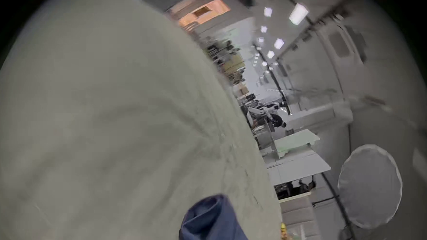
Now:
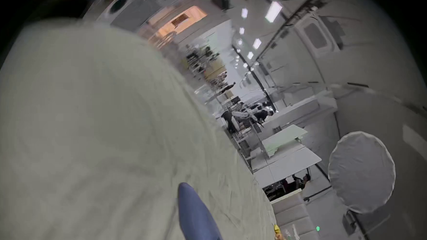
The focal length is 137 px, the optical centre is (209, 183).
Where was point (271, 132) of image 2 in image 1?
[283, 134]
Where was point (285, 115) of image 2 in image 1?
[300, 119]
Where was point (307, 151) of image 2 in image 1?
[318, 158]
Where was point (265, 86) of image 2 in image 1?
[282, 87]
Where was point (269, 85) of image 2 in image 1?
[286, 87]
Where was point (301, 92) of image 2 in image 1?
[318, 99]
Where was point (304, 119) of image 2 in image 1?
[318, 125]
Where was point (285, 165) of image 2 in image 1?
[293, 169]
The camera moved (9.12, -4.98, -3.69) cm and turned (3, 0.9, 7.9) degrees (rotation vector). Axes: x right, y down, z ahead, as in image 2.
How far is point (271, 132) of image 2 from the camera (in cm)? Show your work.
Same point in image 1: (283, 134)
Lens distortion: too large to triangulate
Depth by eye ≈ 534.2 cm
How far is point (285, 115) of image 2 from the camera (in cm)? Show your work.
Same point in image 1: (300, 119)
Lens distortion: too large to triangulate
Depth by eye ≈ 490.2 cm
